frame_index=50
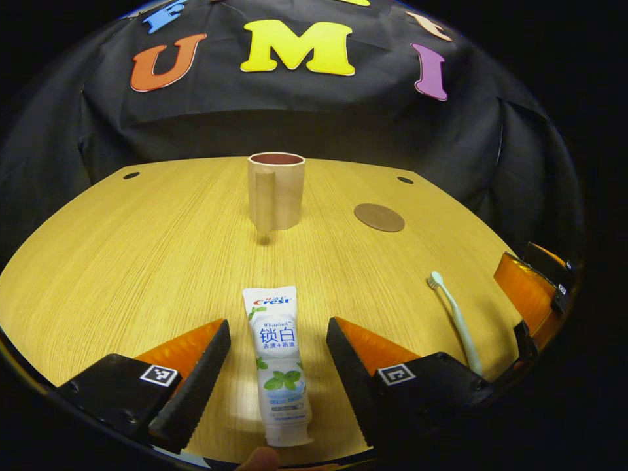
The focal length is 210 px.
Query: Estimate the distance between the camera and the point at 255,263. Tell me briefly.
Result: Close to 21 centimetres.
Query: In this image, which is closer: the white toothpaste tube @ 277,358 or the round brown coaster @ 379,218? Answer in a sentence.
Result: The white toothpaste tube is nearer.
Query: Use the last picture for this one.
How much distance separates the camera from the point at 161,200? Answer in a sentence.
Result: The camera is 29 centimetres from the point at 161,200.
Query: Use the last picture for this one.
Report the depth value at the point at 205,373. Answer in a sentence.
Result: The point at 205,373 sits about 8 centimetres away.
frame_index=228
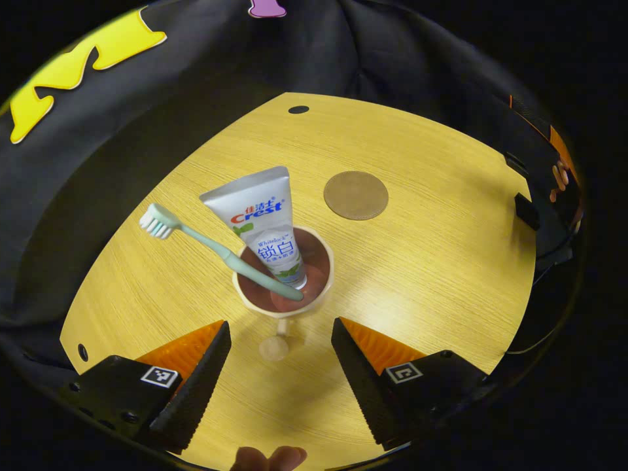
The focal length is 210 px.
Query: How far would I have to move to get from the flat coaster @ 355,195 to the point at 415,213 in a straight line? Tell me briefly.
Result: Somewhere around 10 centimetres.
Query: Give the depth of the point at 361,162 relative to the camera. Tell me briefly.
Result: 36 centimetres.
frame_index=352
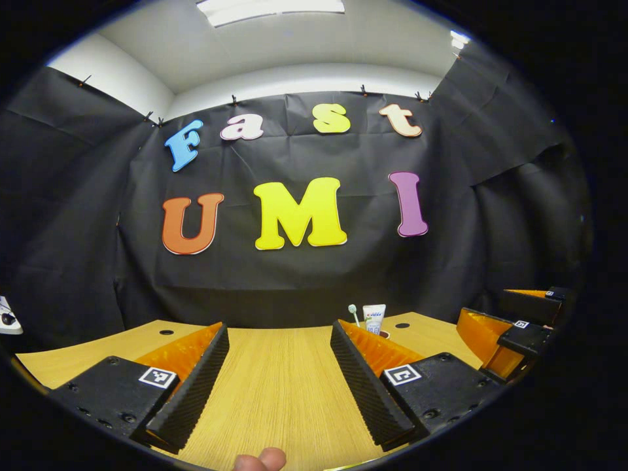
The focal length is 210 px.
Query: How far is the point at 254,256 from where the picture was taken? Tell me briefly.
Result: Somewhere near 70 centimetres.
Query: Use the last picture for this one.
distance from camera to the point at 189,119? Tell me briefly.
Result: 79 centimetres.
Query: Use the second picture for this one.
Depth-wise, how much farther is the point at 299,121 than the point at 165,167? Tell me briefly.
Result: About 9 centimetres further away.
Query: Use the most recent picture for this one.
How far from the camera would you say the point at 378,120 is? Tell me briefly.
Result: Roughly 78 centimetres from the viewpoint.
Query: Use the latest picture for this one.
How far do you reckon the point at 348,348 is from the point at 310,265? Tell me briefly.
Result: Just about 60 centimetres.
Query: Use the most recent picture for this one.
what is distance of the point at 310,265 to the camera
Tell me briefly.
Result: About 70 centimetres.
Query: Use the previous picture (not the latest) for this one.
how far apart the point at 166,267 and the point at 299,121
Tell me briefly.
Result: Just about 47 centimetres.
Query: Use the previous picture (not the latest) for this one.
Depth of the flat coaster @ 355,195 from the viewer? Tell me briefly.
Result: Maybe 33 centimetres.
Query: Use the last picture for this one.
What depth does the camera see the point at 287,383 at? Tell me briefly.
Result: About 33 centimetres from the camera.
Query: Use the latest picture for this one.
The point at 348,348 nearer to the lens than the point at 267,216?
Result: Yes
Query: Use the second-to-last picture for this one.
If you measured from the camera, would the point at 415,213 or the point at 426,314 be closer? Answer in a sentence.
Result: The point at 426,314 is in front.
